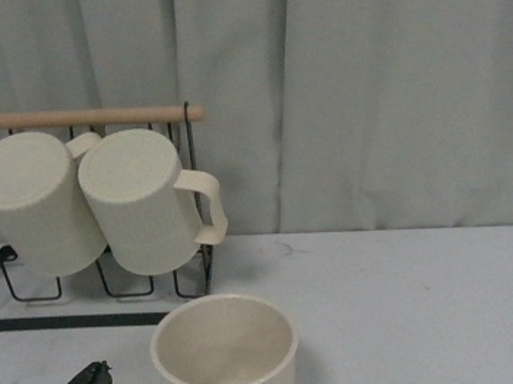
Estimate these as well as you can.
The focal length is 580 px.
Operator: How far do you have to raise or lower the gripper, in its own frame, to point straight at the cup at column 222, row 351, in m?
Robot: 0.220 down
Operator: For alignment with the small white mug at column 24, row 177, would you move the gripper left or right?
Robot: left
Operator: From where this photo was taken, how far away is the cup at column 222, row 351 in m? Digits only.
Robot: 0.430
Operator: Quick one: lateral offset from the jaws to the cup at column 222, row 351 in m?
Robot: 0.049 left
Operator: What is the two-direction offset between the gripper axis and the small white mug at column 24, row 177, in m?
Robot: 0.192 left; 0.105 down
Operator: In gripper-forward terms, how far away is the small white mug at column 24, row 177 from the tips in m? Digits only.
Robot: 0.309
